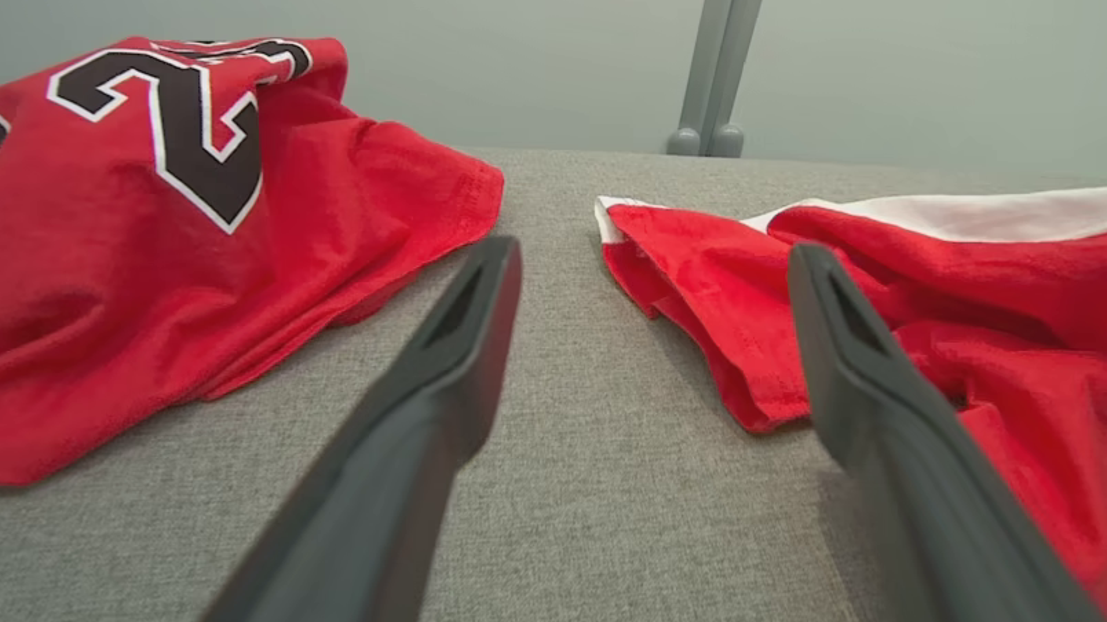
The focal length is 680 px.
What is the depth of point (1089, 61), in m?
0.788
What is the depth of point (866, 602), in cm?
18.9
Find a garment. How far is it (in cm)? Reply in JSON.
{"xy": [91, 244], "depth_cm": 18.0}
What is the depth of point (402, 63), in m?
0.612
